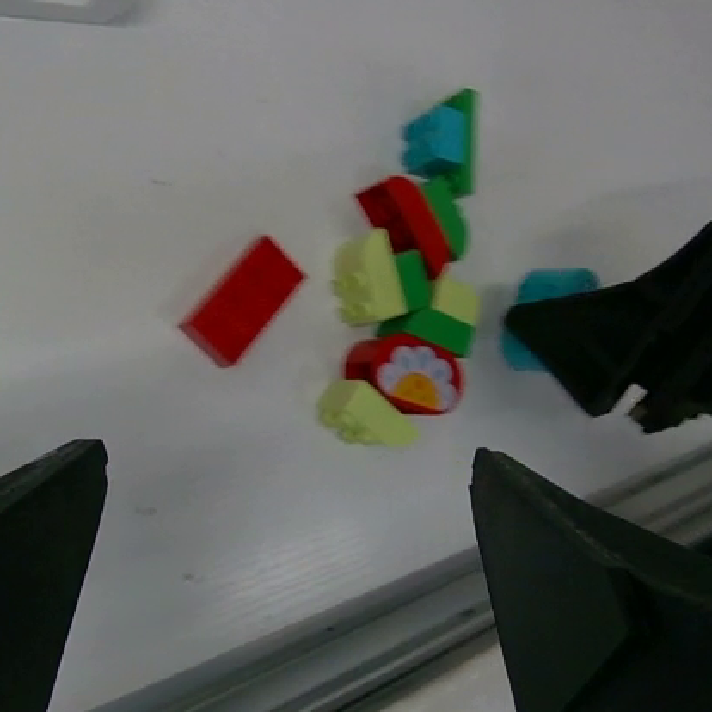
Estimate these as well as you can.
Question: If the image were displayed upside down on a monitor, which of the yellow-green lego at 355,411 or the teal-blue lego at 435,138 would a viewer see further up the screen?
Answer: the yellow-green lego

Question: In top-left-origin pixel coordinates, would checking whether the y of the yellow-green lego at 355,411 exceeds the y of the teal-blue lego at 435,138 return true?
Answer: yes

